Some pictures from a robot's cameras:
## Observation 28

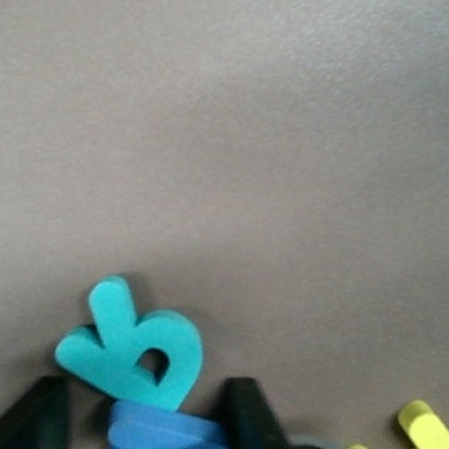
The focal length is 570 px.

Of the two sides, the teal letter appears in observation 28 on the left.
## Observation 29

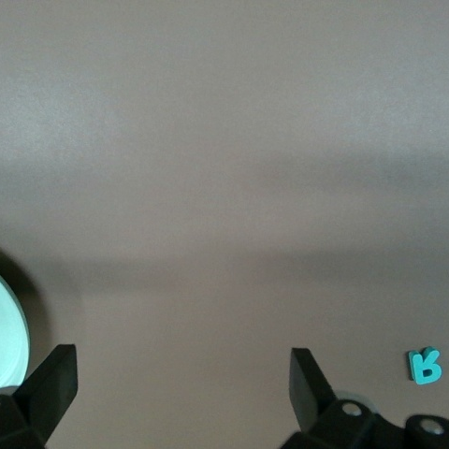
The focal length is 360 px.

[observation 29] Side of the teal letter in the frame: right.
